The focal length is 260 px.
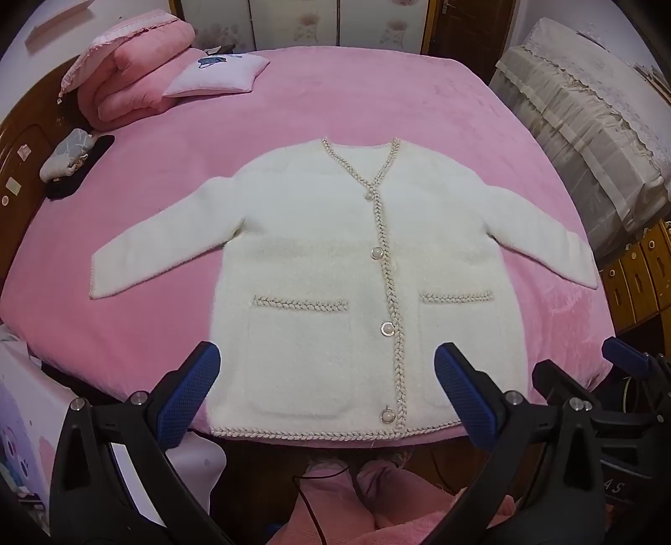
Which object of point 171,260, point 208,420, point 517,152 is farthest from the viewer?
point 517,152

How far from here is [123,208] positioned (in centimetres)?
63.6

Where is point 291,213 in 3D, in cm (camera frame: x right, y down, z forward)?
(-9.1, -14.2, 58.7)

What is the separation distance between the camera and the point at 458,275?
1.691ft

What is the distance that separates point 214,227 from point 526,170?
3.653 feet

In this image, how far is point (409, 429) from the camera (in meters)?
0.383

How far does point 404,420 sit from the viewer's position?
0.390 meters

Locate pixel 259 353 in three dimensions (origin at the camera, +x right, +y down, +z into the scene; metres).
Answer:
(-0.132, 0.147, 0.452)

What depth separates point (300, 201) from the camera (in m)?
0.607

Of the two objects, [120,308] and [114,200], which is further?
[114,200]

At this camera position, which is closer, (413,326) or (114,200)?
(413,326)

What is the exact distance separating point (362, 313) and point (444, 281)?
19.2cm

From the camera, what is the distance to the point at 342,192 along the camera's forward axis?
62.5 centimetres

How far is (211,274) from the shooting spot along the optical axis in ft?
1.734

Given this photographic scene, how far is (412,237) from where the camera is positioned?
0.553m

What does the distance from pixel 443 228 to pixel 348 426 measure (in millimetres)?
474

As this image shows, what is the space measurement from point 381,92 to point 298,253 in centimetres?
94.6

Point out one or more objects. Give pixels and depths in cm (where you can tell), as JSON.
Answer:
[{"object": "small pillow", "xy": [218, 73]}, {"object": "white fuzzy cardigan", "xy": [319, 260], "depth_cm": 52.7}, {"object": "folded pink quilt", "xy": [134, 71]}, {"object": "pink bed", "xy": [378, 105], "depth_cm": 88.5}, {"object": "lace-covered cabinet", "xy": [587, 126]}]
